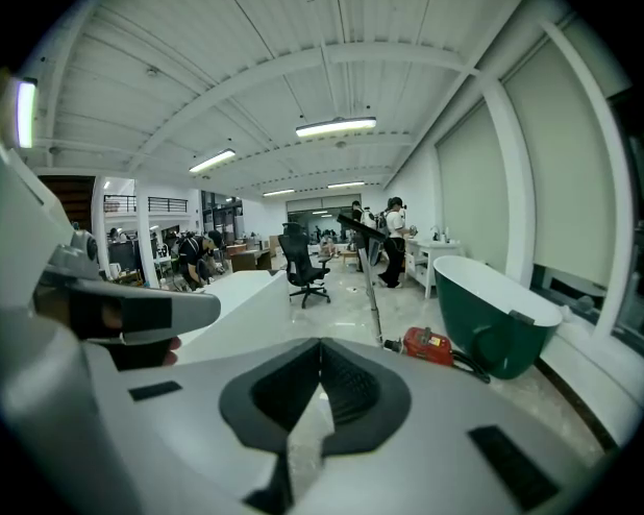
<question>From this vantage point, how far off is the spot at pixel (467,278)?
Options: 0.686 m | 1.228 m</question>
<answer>1.228 m</answer>
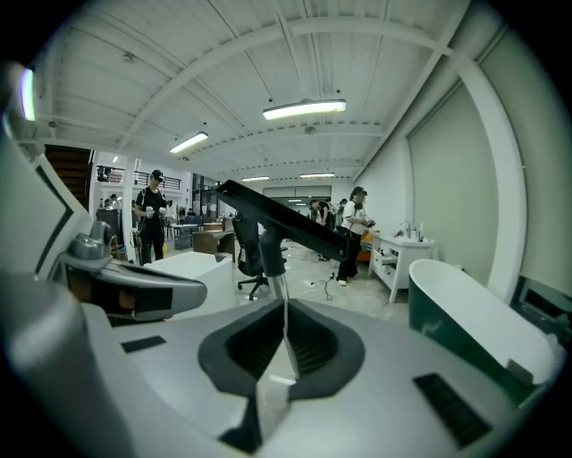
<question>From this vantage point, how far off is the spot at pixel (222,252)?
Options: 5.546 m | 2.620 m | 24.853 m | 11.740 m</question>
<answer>2.620 m</answer>
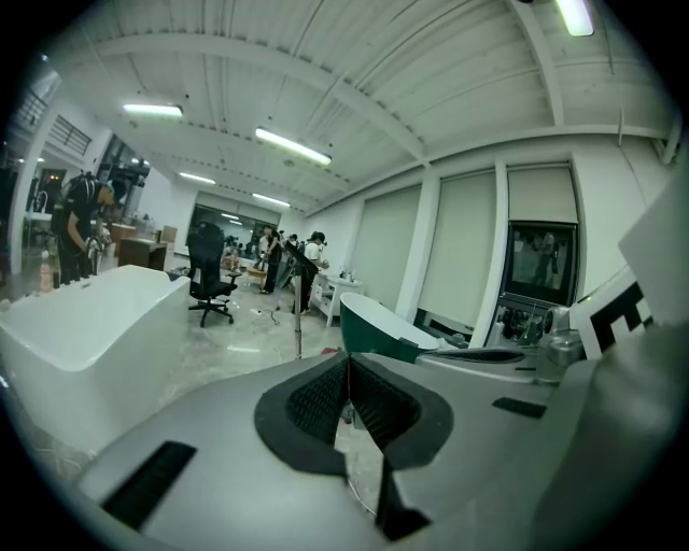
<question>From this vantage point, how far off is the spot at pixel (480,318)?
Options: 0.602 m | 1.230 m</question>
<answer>1.230 m</answer>
